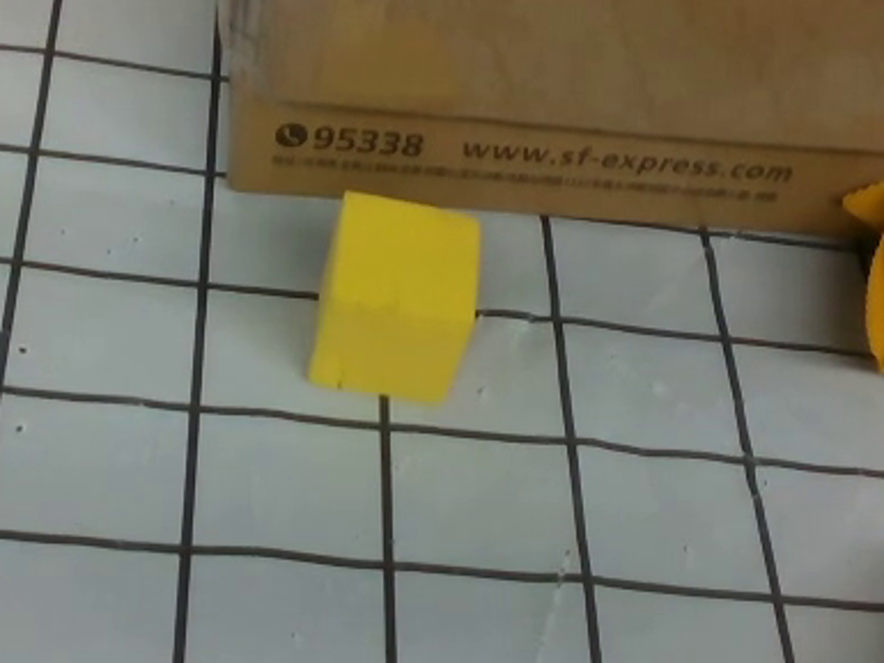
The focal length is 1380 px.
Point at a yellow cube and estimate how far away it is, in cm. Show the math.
Position in the image: (396, 297)
Edges: (382, 394), (416, 205)
Apparent size = sqrt((416 - 382)**2 + (394 - 205)**2) = 192 px
Actual size ~ 4.9 cm
Depth = focal length * actual size / apparent size = 1380 * 4.9 / 192 = 35.2 cm
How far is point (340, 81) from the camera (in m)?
0.352
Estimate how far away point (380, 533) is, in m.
0.337
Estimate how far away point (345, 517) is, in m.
0.338
